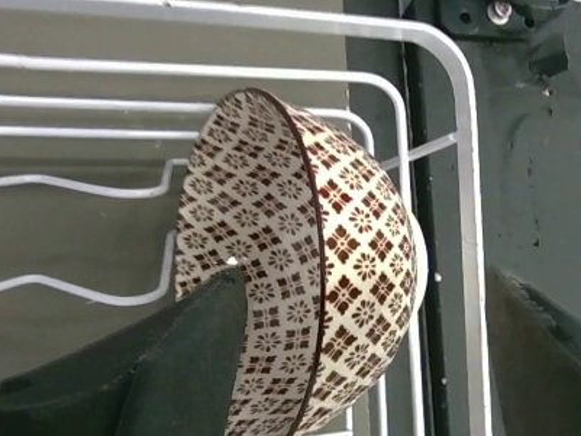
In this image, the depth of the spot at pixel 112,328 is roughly 25.6 centimeters.
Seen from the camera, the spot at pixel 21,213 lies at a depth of 25.4 centimeters.
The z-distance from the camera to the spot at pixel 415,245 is 18.5 centimeters.
